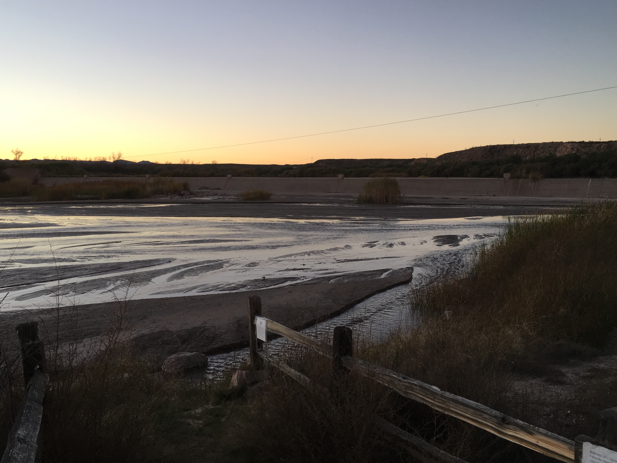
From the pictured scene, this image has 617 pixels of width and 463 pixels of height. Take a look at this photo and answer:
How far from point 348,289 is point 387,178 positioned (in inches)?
1069

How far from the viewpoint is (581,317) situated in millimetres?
7551

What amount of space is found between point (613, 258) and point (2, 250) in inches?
606

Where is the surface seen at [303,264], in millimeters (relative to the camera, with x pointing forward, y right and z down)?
(13802, -135, 857)

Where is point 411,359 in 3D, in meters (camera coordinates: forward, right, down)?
(5.19, 1.00, 1.24)

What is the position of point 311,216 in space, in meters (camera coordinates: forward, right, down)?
(26.89, 0.14, -0.75)

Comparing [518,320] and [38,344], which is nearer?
[38,344]

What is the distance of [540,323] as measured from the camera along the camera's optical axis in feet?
24.8

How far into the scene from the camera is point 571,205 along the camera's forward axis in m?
26.3

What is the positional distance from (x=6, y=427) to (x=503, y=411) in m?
3.91

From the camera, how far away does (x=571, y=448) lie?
8.99ft

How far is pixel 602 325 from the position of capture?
7483 mm

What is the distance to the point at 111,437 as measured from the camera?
13.0ft

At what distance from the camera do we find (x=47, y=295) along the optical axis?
33.1 ft

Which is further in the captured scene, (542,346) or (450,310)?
(450,310)

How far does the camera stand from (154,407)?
530cm

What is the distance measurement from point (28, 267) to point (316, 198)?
2991cm

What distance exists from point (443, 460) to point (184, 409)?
2983mm

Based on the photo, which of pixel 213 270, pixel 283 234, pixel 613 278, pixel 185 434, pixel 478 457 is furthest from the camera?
pixel 283 234

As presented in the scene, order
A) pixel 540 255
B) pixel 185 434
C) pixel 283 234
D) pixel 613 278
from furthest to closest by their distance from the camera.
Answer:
pixel 283 234 > pixel 540 255 > pixel 613 278 > pixel 185 434

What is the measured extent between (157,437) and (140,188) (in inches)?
1639

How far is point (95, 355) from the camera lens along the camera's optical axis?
5.37m

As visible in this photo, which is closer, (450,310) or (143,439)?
(143,439)
